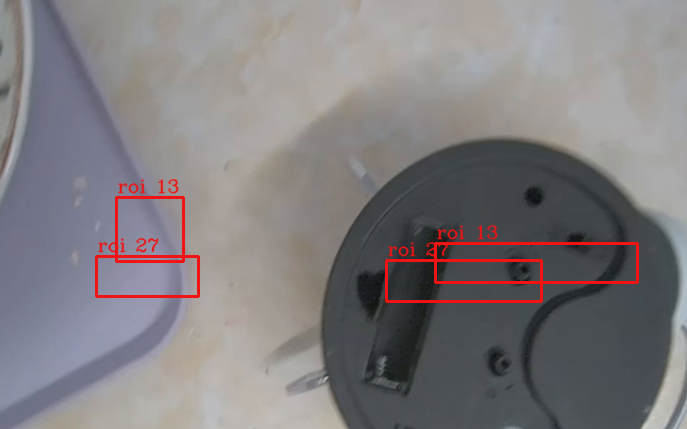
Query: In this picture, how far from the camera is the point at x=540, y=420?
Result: The point at x=540, y=420 appears at a camera distance of 17.2 centimetres.
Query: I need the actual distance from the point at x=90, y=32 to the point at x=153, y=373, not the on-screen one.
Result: Measured in 3D, the distance from the point at x=90, y=32 to the point at x=153, y=373 is 13.1 centimetres.
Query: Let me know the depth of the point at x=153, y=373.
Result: The point at x=153, y=373 sits 21.4 centimetres from the camera.
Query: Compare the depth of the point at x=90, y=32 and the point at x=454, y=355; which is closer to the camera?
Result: Comparing how far the point at x=90, y=32 and the point at x=454, y=355 are from the camera, the nearer is the point at x=454, y=355.
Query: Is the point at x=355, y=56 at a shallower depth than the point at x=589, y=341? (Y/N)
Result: N
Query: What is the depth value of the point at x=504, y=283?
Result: The distance from the camera to the point at x=504, y=283 comes out to 17.6 centimetres.
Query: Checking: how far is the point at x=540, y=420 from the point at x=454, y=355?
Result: Taking depth into account, the point at x=540, y=420 and the point at x=454, y=355 are 3.4 centimetres apart.
